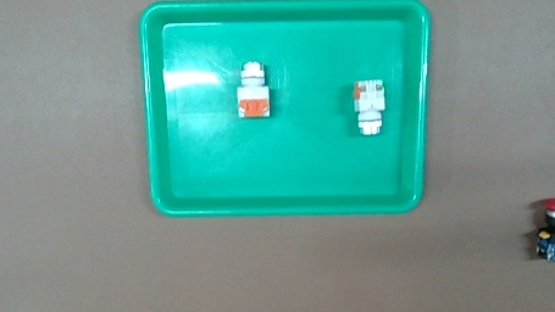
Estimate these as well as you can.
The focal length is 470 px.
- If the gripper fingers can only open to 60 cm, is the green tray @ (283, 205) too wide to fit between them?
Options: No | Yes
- No
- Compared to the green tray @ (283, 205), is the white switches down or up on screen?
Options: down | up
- up
